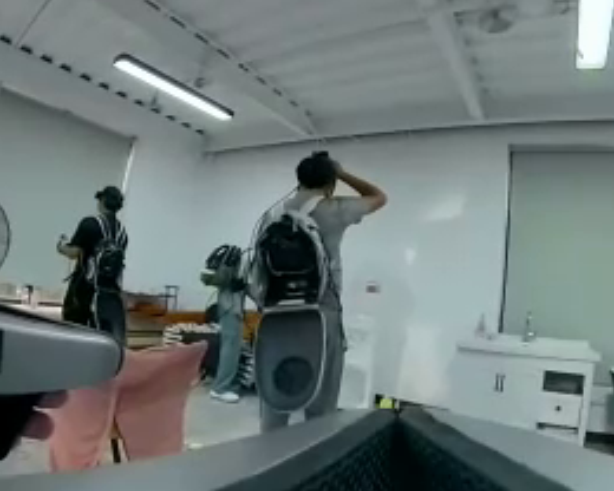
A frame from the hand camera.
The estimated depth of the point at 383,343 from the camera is 11 ft.
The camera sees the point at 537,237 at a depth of 9 ft.
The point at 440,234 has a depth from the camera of 10 ft.
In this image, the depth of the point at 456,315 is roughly 9 ft.
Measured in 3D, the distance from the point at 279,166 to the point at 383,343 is 8 ft.
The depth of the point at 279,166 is 14 ft.
